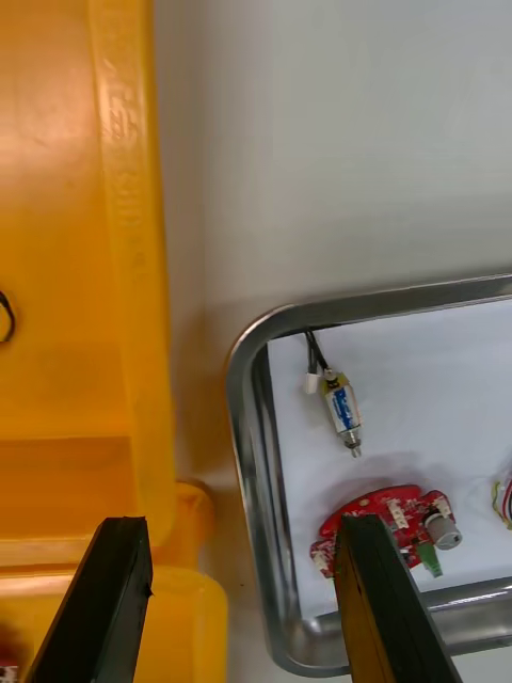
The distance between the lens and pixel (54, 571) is 17.7 cm.
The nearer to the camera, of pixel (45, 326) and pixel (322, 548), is pixel (45, 326).
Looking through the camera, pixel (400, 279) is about 21.8 cm away.
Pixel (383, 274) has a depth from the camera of 21.6 cm.
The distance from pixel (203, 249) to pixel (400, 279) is 10.3 cm.
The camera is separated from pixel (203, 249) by 20.4 cm.
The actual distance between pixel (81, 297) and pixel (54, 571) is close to 12.2 cm.
